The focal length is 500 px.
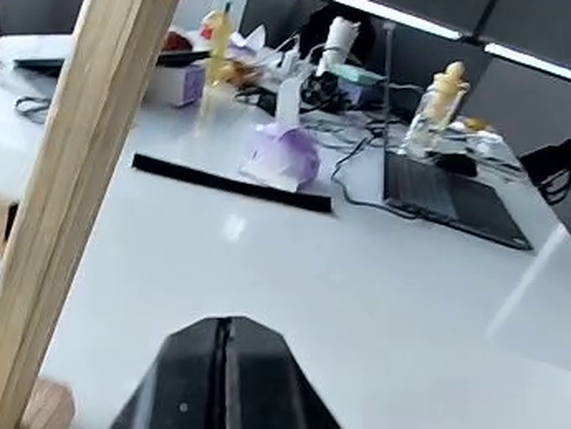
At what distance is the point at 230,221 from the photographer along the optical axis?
1.991 ft

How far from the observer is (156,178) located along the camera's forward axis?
0.653m

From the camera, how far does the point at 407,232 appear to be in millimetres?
749

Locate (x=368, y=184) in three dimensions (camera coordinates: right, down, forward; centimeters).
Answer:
(13.9, -4.8, 89.3)

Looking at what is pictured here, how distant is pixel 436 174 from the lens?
41.62 inches

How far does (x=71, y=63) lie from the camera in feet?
0.541

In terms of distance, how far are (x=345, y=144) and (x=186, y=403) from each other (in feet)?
3.439

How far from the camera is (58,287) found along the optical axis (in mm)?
188

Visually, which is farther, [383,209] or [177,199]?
[383,209]

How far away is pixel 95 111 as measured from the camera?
16.6 cm

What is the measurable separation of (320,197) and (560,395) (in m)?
0.390

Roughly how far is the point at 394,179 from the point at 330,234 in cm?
31.9

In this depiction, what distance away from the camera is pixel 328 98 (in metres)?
1.319

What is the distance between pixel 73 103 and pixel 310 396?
136 millimetres

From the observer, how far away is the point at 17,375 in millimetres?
190

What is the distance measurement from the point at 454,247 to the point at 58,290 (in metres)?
0.650

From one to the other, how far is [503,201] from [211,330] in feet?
3.496

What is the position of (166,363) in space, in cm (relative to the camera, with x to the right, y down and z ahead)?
(-1.8, 2.3, 7.4)

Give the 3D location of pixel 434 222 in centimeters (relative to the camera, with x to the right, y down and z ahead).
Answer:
(23.3, 1.6, 82.3)
